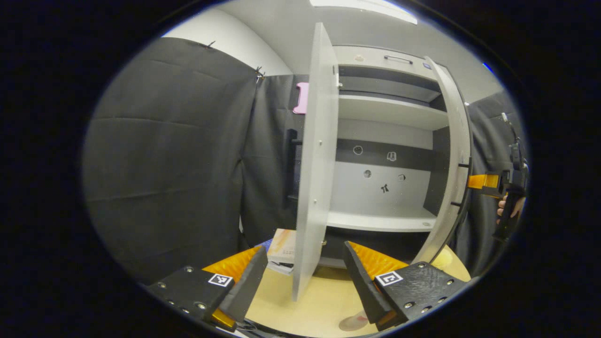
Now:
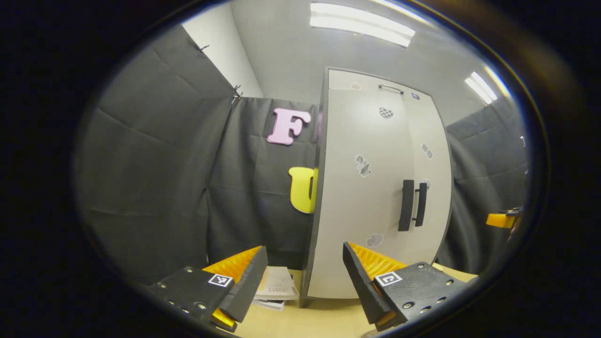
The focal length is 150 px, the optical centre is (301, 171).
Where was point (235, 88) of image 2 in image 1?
[257, 69]
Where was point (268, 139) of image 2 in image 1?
[294, 110]
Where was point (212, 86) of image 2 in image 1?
[232, 70]
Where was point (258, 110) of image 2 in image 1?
[282, 86]
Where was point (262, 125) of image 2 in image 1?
[287, 99]
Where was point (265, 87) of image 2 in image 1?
[288, 62]
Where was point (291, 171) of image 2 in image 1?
hidden
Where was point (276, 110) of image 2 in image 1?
[299, 84]
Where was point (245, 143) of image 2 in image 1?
[274, 116]
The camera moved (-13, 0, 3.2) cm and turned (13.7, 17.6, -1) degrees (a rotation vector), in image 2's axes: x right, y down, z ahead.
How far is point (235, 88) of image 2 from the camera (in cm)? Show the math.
Same point in image 1: (257, 69)
Lens distortion: too large to triangulate
Estimated depth ≈ 111.0 cm
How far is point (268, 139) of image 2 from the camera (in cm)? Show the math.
Same point in image 1: (294, 110)
Lens distortion: too large to triangulate
Estimated depth ≈ 105.3 cm
